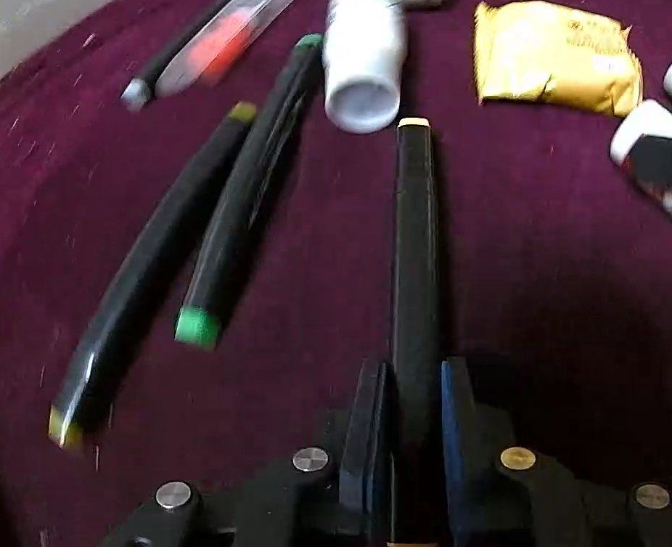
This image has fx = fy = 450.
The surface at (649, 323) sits 0.12 metres from the camera.
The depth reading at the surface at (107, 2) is 0.29 metres.
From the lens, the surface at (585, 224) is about 0.14 metres away.
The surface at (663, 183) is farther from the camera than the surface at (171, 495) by 0.05 metres.
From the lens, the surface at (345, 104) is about 0.17 metres away.
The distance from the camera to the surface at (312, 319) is 0.14 metres.
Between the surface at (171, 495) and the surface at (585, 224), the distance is 0.15 metres.
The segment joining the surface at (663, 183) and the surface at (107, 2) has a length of 0.40 metres.
